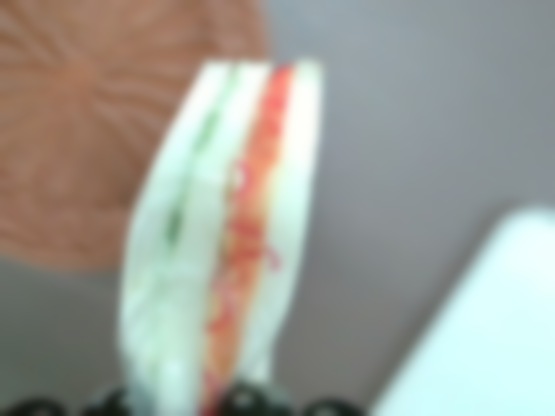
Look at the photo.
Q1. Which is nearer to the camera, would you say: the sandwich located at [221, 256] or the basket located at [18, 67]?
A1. the sandwich

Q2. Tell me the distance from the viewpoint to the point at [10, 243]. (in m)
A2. about 0.368 m

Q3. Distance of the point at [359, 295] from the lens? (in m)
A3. about 0.441 m

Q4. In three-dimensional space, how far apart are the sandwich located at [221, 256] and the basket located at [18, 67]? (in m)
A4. about 0.330 m

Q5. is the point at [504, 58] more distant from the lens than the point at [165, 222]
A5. yes

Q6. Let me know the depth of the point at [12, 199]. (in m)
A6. about 0.389 m

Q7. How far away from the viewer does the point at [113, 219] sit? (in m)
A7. about 0.392 m

